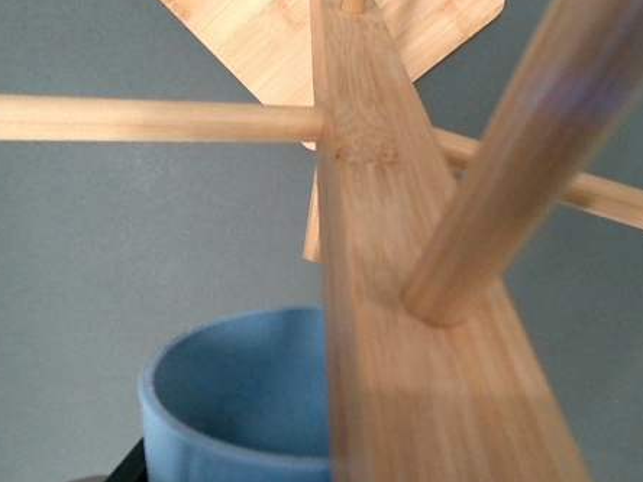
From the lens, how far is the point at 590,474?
65.0 centimetres

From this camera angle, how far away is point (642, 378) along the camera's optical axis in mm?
553

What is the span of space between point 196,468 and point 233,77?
0.310 m

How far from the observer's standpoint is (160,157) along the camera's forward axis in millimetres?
405

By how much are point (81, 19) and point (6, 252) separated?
20.4cm

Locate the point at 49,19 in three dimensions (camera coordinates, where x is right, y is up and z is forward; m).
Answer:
(-0.165, 0.135, 0.350)

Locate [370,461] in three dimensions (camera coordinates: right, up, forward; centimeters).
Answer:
(0.5, -2.4, 6.0)

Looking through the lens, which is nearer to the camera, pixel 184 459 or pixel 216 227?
pixel 184 459

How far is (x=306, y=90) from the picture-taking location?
0.364 metres

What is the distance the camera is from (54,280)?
469mm

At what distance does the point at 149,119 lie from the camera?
0.442 ft

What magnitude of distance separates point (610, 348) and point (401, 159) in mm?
501

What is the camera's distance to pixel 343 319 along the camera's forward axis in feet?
0.282

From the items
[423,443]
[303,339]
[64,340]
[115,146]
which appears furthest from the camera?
[64,340]

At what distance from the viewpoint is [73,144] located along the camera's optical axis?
0.399 metres

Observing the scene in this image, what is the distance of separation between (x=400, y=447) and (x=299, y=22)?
1.039ft

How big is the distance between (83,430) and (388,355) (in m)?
0.597

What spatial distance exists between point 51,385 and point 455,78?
0.457 m

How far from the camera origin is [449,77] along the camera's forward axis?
0.371 m

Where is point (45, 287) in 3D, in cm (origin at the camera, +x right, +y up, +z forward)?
(-22.6, -3.8, 47.3)

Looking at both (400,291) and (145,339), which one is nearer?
(400,291)

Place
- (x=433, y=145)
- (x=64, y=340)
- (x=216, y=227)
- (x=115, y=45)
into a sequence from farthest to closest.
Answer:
1. (x=64, y=340)
2. (x=216, y=227)
3. (x=115, y=45)
4. (x=433, y=145)

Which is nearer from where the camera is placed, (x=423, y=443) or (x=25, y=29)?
(x=423, y=443)
